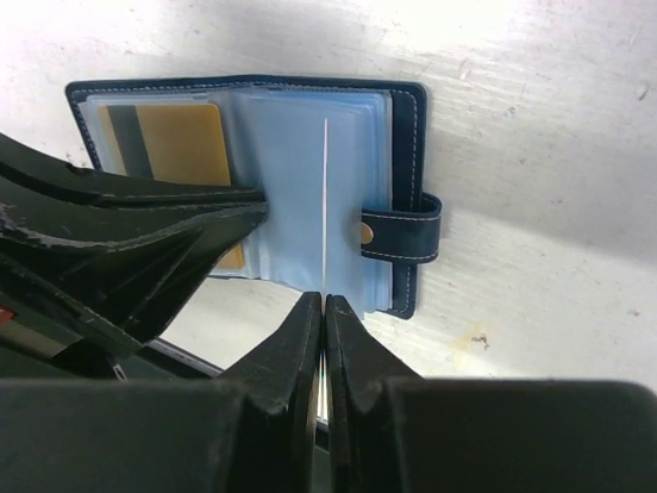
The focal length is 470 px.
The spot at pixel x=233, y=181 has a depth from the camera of 8 inches.
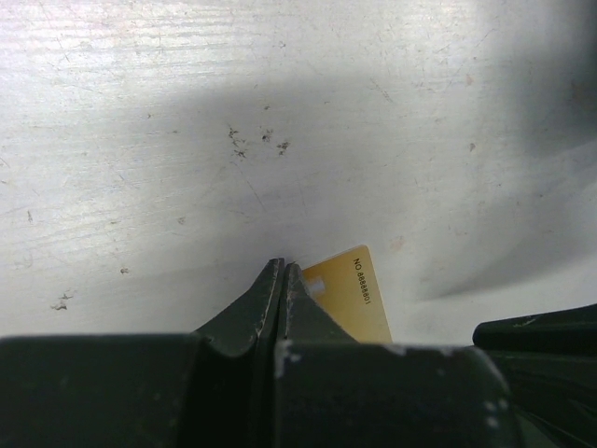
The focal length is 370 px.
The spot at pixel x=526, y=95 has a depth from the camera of 6 inches.
